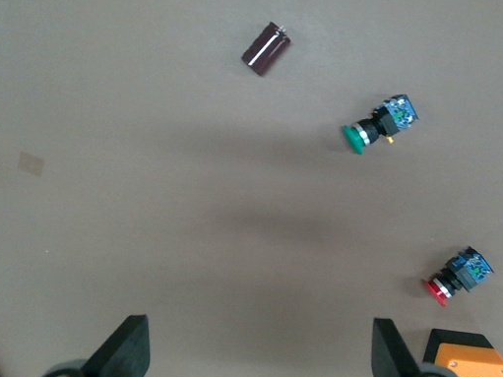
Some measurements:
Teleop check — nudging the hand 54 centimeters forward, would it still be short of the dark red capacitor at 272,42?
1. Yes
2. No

2. No

